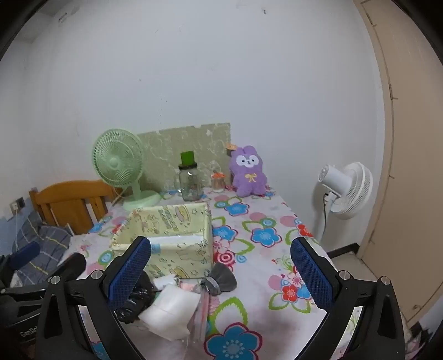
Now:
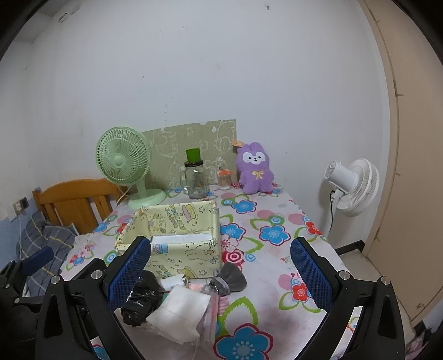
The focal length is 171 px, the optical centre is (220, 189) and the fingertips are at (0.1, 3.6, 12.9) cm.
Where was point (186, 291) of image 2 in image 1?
[177, 290]
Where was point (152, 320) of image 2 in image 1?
[144, 318]
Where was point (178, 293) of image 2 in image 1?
[170, 292]
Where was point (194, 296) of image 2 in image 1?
[185, 295]
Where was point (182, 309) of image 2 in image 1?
[174, 307]
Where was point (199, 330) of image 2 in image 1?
[189, 328]
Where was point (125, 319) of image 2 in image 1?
[119, 317]
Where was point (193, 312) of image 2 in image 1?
[185, 310]
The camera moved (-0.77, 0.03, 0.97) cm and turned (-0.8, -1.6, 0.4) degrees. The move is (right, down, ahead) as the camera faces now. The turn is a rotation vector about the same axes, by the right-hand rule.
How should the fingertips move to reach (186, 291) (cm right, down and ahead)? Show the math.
Same point in image 1: (177, 290)
Lens distortion: too large to triangulate
Estimated depth ≈ 22.7 cm
Right of the camera ≈ -5.3 cm
Down from the camera ≈ 15.8 cm
Offset = (right, down, depth) - fingertips = (-5.3, 15.8, 22.7) - (0.1, 3.6, 12.9) = (-5.4, 12.2, 9.8) cm
Between the fingers? no
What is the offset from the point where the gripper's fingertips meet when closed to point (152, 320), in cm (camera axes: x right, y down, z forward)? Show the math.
Same point in image 1: (144, 318)
Lens distortion: too large to triangulate
Estimated depth ≈ 17.8 cm
Right of the camera ≈ -9.8 cm
Down from the camera ≈ 18.9 cm
Offset = (right, down, depth) - fingertips = (-9.8, 18.9, 17.8) - (0.1, 3.6, 12.9) = (-9.9, 15.3, 4.9) cm
Between the fingers? no
